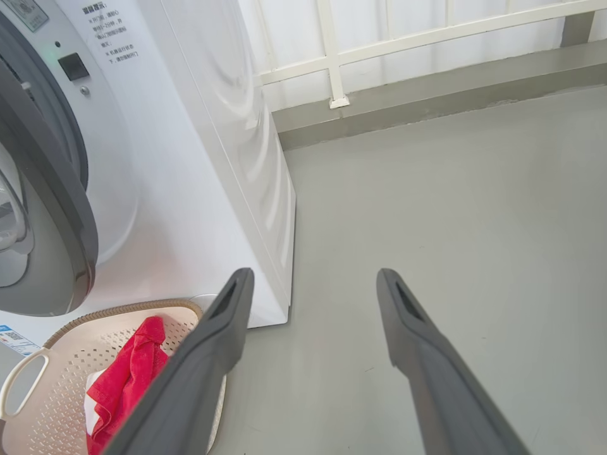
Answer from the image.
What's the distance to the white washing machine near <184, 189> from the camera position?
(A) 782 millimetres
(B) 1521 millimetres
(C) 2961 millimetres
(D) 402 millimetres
D
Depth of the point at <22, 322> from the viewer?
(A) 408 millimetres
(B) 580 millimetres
B
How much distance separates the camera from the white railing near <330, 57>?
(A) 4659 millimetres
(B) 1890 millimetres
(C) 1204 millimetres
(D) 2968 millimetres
C
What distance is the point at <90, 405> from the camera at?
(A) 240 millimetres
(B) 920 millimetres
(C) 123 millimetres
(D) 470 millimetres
D
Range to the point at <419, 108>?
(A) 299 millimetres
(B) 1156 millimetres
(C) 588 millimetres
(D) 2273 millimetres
B
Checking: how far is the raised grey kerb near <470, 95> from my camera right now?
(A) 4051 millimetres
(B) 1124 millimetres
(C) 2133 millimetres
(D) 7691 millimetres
B
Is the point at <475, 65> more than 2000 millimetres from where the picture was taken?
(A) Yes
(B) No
B
